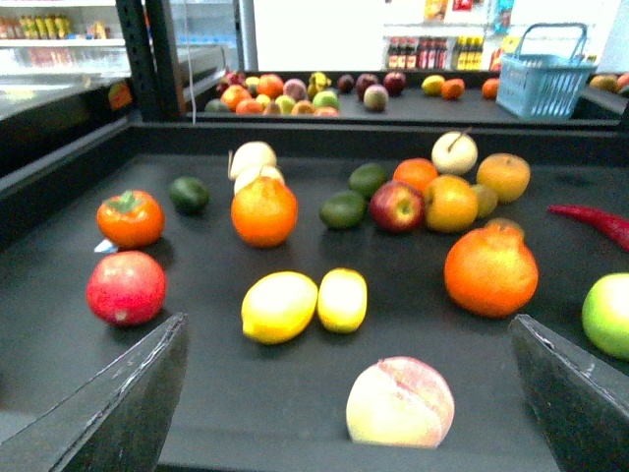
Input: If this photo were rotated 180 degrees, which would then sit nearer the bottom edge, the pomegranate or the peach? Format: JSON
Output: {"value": "the pomegranate"}
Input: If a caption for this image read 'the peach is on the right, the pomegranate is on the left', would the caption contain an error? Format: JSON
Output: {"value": "no"}
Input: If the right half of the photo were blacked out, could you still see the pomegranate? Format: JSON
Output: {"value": "yes"}
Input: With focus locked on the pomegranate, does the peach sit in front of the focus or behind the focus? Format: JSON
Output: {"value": "in front of the focus"}
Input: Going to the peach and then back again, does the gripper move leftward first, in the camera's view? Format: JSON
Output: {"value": "no"}
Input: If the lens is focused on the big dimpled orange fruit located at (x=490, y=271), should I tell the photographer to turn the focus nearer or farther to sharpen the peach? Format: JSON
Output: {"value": "nearer"}
